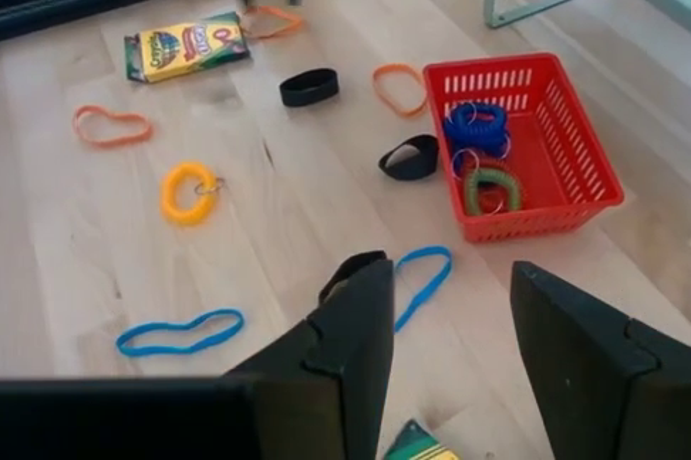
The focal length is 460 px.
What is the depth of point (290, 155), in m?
0.39
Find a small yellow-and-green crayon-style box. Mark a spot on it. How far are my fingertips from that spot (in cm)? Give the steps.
Where the fingertips would meet: pixel (460, 280), depth ≈ 10.9 cm
Small yellow-and-green crayon-style box: pixel (182, 48), depth ≈ 45.5 cm
Ahead = object depth − fingertip depth = 45.5 − 10.9 = 34.6 cm
Right of the fingertips ≈ -24.2 cm
Down from the fingertips ≈ -17.0 cm
Distance = √(ahead² + right² + down²) = √(34.6² + (-24.2)² + (-17.0)²) = 45.5 cm
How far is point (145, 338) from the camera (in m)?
0.31
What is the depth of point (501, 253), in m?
0.34
